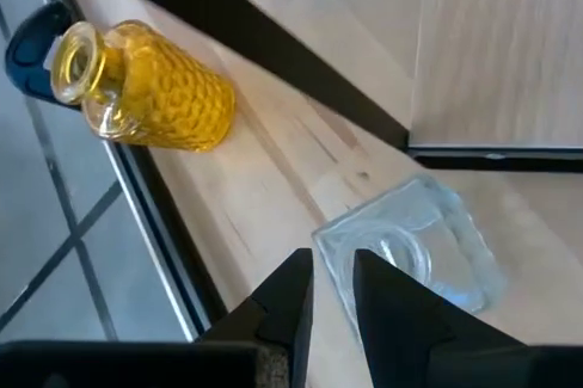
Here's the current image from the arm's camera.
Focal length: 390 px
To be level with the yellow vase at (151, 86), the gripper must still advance 0.129 m.
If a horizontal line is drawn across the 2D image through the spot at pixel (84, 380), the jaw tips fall above it.
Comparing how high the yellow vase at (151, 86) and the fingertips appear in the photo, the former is higher.
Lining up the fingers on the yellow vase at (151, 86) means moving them 0.096 m left and 0.041 m up.
